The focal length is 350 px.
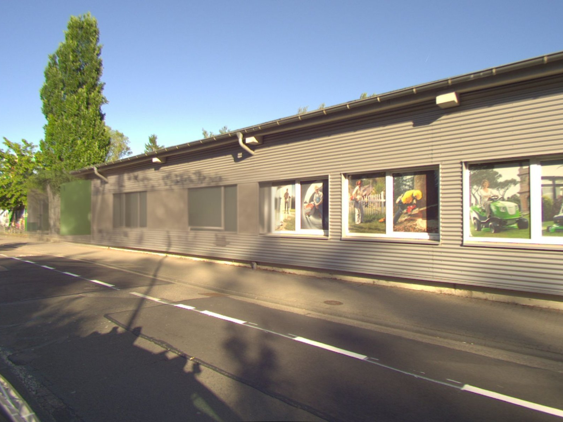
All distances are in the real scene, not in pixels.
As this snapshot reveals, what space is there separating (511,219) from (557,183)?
0.84m

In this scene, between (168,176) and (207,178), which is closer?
(207,178)

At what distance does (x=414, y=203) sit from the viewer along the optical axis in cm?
710

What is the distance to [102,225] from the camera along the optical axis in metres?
17.3

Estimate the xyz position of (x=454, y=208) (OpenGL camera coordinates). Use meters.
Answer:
(3.16, 0.05, -6.46)

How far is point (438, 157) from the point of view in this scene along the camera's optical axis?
6.64 meters

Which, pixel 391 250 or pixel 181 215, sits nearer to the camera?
pixel 391 250

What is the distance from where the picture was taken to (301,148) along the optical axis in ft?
28.6

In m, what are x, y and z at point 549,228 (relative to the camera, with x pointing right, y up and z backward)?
(4.30, -0.27, -5.69)

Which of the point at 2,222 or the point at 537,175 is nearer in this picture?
the point at 537,175

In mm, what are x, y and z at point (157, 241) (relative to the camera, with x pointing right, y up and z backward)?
(-4671, -1115, -13128)

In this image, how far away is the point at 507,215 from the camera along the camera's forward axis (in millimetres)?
6064

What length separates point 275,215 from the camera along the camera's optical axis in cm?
954

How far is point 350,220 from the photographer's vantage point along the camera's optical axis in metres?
8.02

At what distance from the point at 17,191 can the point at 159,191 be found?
19734 millimetres

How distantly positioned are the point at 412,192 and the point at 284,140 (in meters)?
3.57

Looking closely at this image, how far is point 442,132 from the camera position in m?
6.56

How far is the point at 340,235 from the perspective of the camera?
7.99 metres

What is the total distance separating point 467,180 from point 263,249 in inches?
204

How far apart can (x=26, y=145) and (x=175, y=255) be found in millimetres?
22421

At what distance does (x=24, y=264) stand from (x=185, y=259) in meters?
5.90

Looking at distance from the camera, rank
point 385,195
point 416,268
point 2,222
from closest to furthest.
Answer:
point 416,268 < point 385,195 < point 2,222

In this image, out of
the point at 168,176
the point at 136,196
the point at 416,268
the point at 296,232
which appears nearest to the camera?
the point at 416,268
